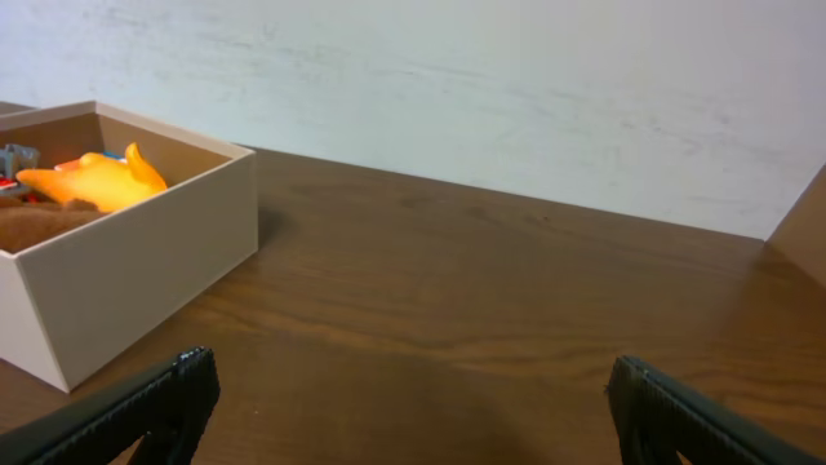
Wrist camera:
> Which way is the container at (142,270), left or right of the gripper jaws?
left
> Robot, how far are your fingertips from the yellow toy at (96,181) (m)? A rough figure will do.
0.36 m
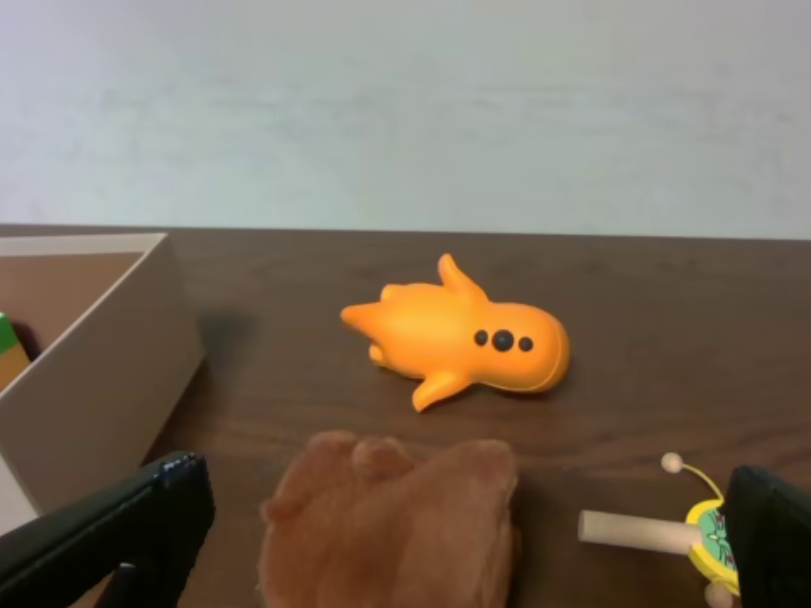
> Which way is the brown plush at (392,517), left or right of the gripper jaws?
left
